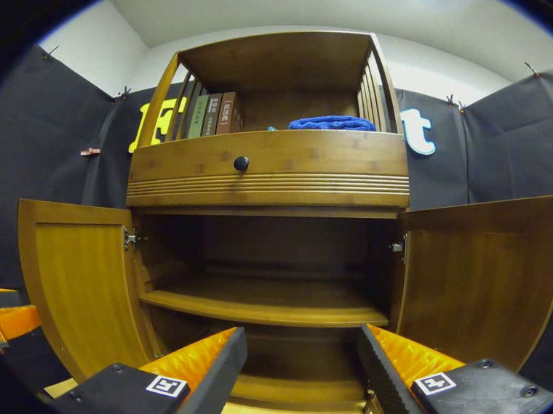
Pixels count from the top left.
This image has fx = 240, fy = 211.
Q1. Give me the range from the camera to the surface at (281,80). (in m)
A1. 0.459 m.

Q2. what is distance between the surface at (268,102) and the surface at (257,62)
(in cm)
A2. 14.5 cm.

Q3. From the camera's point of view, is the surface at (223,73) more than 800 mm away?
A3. No.

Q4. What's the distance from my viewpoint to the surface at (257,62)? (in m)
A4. 0.387 m.

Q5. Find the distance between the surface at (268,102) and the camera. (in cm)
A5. 52.5 cm.

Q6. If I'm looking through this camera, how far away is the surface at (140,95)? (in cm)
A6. 62.7 cm.

